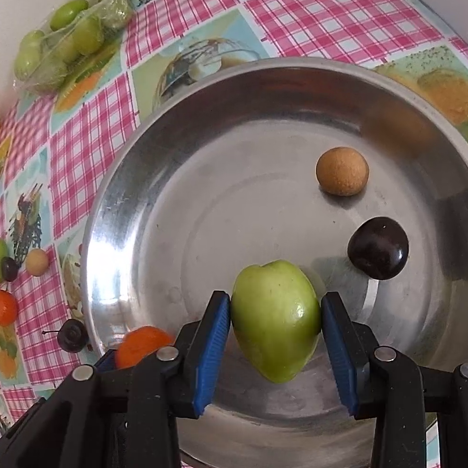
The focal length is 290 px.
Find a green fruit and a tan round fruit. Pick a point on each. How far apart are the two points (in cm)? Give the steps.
Green fruit: pixel (276, 319), depth ≈ 10.9 cm
Tan round fruit: pixel (341, 171), depth ≈ 13.9 cm
Gap across the image ≈ 7.1 cm
Depth gap = 13.9 − 10.9 = 3.0 cm
Distance = √(gap across the image² + depth gap²) = √(7.1² + 3.0²) = 7.7 cm
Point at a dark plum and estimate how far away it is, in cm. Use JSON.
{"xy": [378, 248], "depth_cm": 12.6}
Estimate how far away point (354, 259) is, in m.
0.137
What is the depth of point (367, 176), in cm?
14.2
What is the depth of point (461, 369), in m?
0.065
